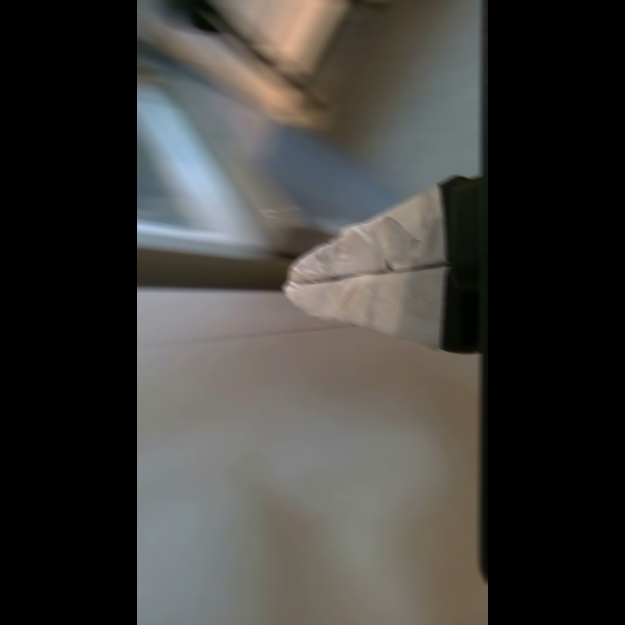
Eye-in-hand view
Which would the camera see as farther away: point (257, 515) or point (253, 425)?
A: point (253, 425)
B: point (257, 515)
A
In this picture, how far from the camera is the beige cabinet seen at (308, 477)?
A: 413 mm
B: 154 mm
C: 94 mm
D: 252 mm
D
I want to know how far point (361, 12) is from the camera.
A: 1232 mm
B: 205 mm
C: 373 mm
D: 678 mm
A
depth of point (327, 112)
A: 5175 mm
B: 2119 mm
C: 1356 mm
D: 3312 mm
C
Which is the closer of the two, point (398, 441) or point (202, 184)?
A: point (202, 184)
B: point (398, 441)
B
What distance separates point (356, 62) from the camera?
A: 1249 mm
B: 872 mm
A
